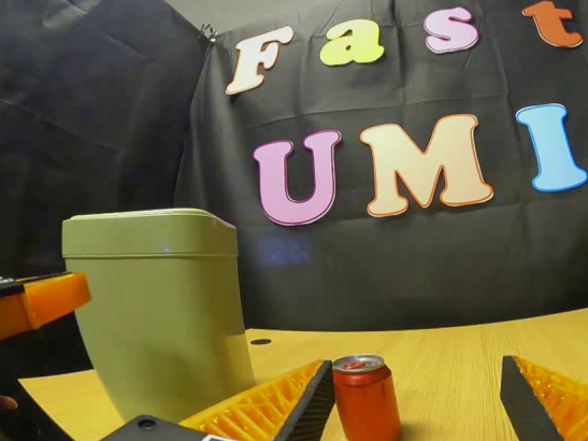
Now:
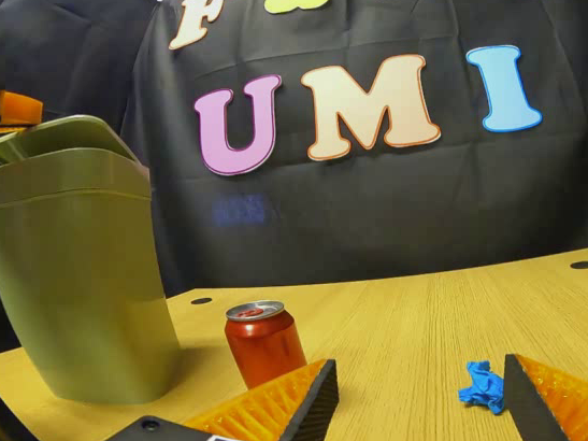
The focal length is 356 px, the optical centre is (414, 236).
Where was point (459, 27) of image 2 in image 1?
[508, 85]
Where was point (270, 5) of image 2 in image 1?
[325, 57]
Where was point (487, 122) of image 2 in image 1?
[537, 181]
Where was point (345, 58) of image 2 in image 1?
[401, 116]
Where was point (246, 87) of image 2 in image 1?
[306, 141]
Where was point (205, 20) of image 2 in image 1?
[262, 67]
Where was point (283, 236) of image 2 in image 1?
[342, 285]
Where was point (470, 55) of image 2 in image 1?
[519, 114]
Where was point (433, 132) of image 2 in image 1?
[486, 192]
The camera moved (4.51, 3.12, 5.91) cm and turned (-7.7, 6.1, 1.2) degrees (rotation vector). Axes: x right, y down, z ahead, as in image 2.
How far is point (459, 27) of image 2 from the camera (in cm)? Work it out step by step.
Same point in image 1: (508, 85)
Lens distortion: too large to triangulate
Depth by eye ≈ 84.2 cm
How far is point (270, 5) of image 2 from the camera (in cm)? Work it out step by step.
Same point in image 1: (325, 57)
Lens distortion: too large to triangulate
Depth by eye ≈ 85.0 cm
